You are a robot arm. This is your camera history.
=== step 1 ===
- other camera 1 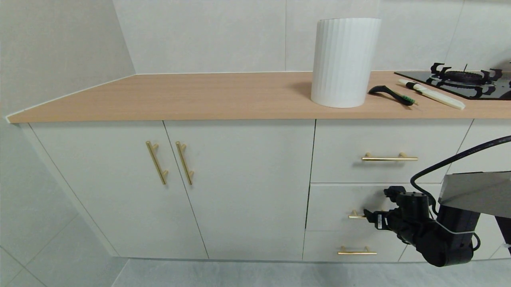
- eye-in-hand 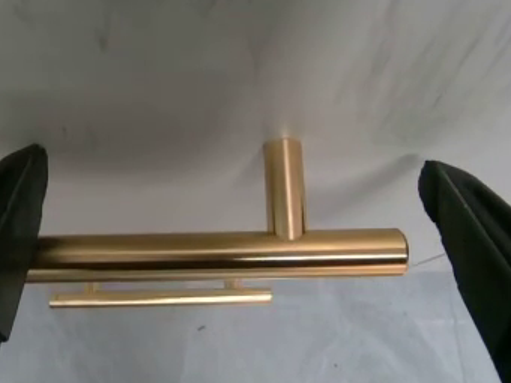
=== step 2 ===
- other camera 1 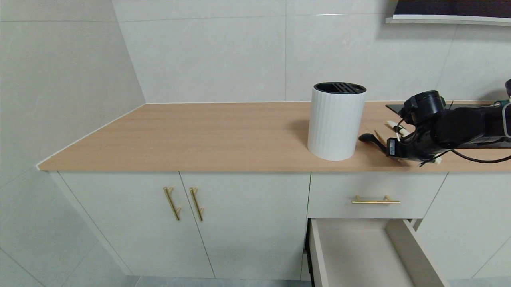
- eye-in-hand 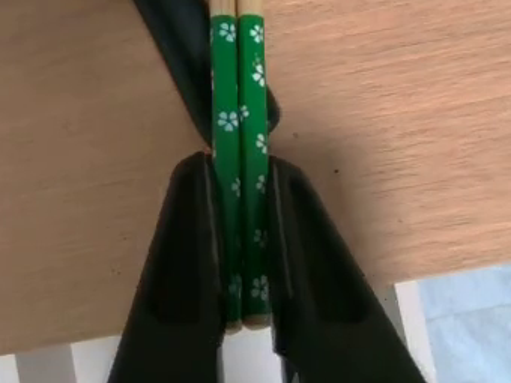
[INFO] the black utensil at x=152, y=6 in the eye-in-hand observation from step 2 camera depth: 15 cm
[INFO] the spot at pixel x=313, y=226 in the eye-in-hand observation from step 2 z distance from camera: 11 cm
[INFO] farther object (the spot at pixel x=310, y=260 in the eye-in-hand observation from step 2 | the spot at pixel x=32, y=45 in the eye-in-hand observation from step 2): the spot at pixel x=32, y=45 in the eye-in-hand observation from step 2
